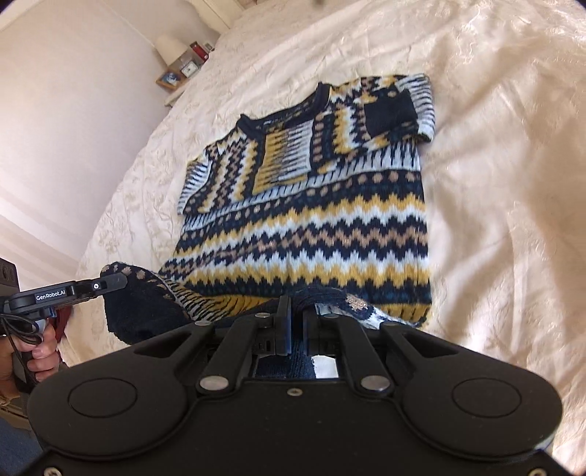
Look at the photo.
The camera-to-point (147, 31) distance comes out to 1444 millimetres.
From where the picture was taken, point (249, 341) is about 78 millimetres away.
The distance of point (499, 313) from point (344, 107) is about 336 millimetres.
